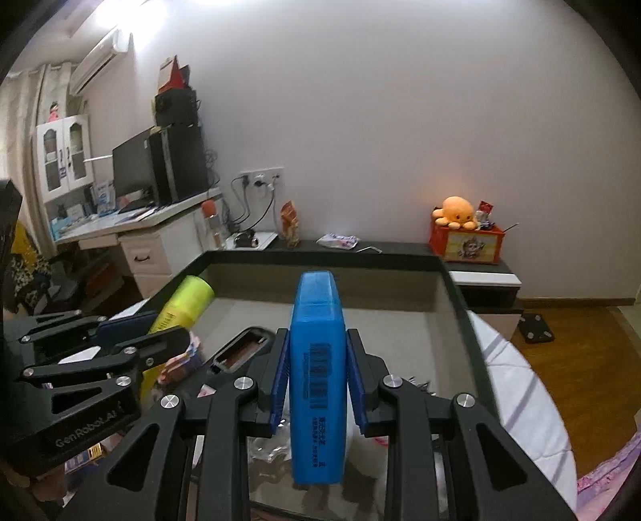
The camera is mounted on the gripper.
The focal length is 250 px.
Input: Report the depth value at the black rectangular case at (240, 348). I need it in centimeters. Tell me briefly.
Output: In camera coordinates, the black rectangular case at (240, 348) has a depth of 19.8 centimetres.
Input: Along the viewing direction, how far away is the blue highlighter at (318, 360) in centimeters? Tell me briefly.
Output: The camera is separated from the blue highlighter at (318, 360) by 10.0 centimetres.
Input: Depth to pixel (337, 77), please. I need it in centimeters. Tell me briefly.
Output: Pixel (337, 77) has a depth from the camera of 85.3 centimetres.
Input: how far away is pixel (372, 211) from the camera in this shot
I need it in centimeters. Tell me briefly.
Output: Along the camera's viewing axis, pixel (372, 211) is 114.1 centimetres out.
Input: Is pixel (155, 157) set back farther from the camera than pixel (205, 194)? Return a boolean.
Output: False
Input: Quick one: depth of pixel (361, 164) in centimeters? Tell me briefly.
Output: From the viewpoint of this photo, pixel (361, 164) is 104.2 centimetres away.
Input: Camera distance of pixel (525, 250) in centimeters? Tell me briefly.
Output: Measured from the camera, pixel (525, 250) is 101.5 centimetres away.
